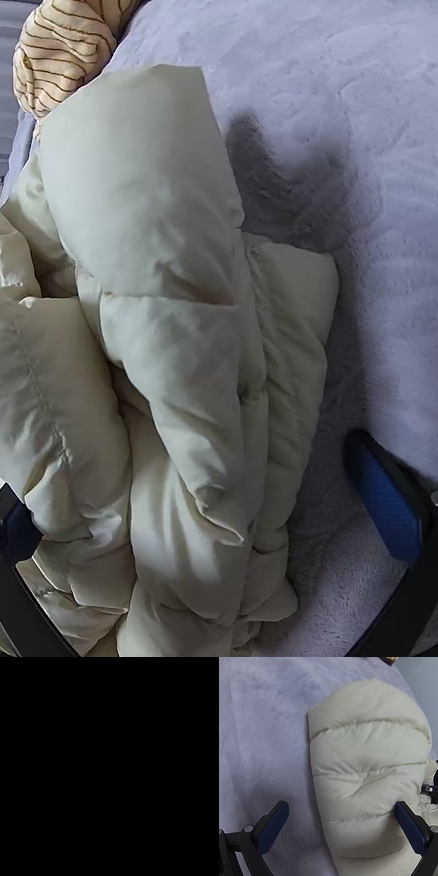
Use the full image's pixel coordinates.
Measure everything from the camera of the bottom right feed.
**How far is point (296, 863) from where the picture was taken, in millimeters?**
Looks like 126mm.

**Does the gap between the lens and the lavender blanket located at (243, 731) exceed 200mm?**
Nope.

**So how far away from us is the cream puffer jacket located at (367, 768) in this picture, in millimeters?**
The cream puffer jacket located at (367, 768) sits about 114mm away.

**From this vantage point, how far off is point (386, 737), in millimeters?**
The depth is 108mm.

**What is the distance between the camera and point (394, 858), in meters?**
0.097m.

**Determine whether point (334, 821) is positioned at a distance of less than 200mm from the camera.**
Yep.

